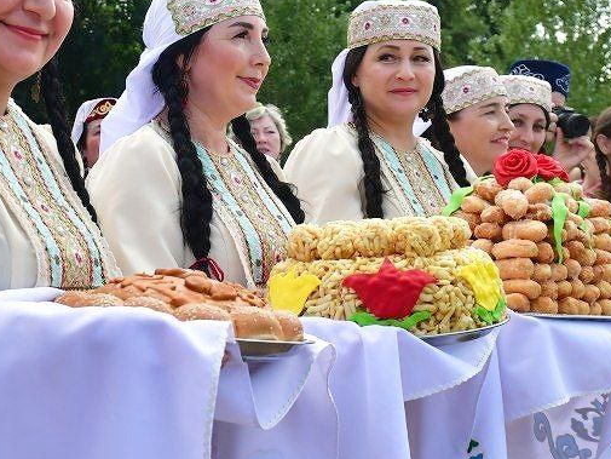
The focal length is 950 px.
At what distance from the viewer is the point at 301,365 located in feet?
5.43

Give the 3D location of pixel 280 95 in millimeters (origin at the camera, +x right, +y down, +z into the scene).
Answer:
(-507, -2500, 18057)

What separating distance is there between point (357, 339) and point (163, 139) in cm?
115

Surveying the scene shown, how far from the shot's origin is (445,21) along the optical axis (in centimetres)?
2933

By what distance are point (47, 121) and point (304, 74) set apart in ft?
51.4

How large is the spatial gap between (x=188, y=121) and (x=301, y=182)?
0.82 meters

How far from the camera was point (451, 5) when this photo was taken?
30.2m

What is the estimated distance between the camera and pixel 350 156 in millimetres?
3812

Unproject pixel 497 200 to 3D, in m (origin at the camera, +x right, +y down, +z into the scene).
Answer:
(0.57, -0.08, 2.97)

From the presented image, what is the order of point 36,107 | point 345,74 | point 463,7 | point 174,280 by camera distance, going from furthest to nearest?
point 463,7, point 345,74, point 36,107, point 174,280

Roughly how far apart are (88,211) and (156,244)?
0.33 meters

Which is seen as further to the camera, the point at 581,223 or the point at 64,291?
the point at 581,223

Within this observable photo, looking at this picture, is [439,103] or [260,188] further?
[439,103]

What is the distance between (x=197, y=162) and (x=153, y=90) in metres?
0.41

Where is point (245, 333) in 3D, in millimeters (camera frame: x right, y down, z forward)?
(-108, 183, 1669)

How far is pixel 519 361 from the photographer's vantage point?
2.60m

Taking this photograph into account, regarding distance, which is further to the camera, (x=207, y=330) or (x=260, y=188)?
(x=260, y=188)

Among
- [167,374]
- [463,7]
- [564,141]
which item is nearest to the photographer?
[167,374]

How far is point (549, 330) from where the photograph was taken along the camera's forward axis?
265 cm

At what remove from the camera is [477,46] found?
20036 mm

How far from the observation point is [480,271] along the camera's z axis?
2423 mm

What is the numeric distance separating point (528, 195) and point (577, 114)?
3307 mm

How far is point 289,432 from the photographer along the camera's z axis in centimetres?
186
